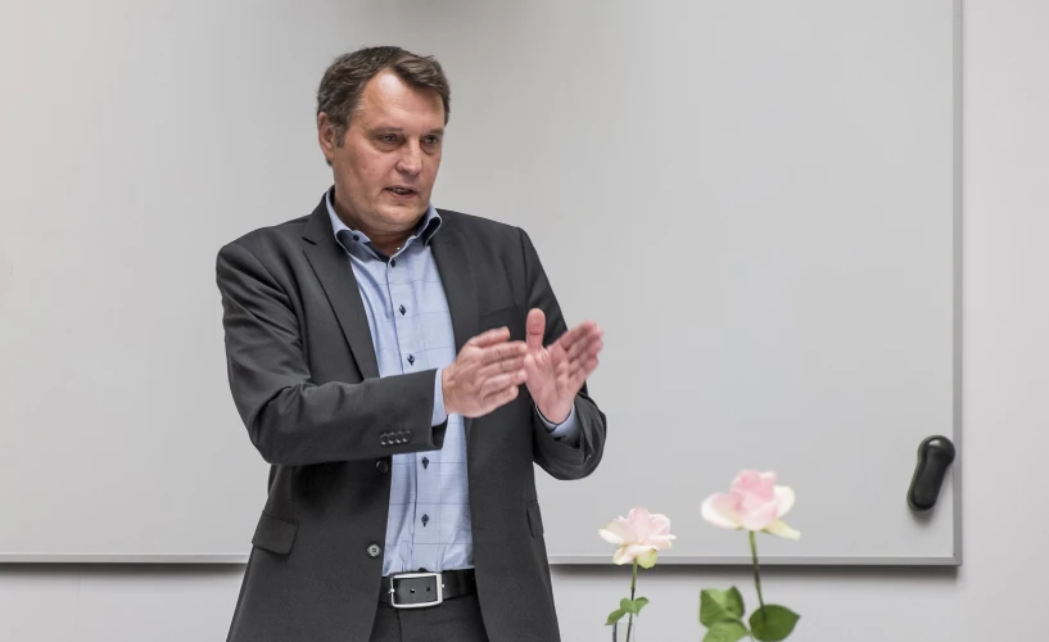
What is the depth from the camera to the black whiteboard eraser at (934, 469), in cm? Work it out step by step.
Edges: (940, 435), (922, 512)
True size across the line of sight ≈ 12.7 cm
Size in pixels = √((940 - 922)² + (512 - 435)²) = 79 px
Focal length ≈ 3310 px
Depth = focal length · true size / size in pixels = 3310 · 12.7 / 79 = 532.1 cm
